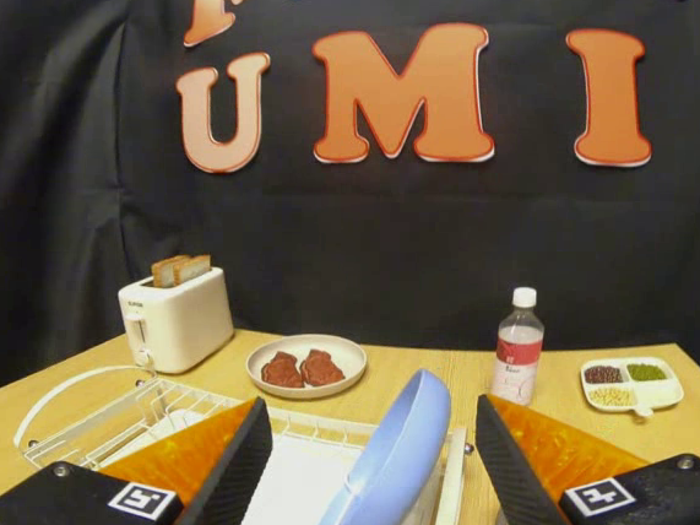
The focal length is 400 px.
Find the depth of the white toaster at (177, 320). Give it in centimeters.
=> About 59.7 centimeters.
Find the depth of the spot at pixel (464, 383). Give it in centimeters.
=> About 55.4 centimeters.
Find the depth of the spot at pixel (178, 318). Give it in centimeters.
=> About 60.0 centimeters.
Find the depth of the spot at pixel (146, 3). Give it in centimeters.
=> About 84.1 centimeters.
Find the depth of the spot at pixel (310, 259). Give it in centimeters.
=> About 83.4 centimeters.
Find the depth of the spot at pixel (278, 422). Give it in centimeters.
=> About 47.3 centimeters.
